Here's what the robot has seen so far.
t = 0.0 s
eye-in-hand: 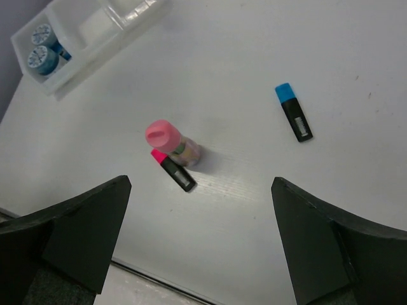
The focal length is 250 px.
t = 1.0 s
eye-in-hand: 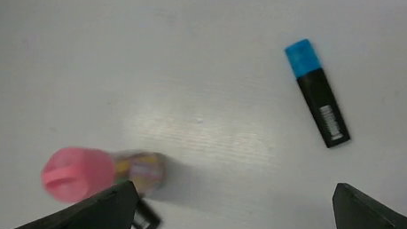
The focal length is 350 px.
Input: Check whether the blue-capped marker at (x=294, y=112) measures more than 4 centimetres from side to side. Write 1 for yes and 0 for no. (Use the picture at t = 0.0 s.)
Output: 0
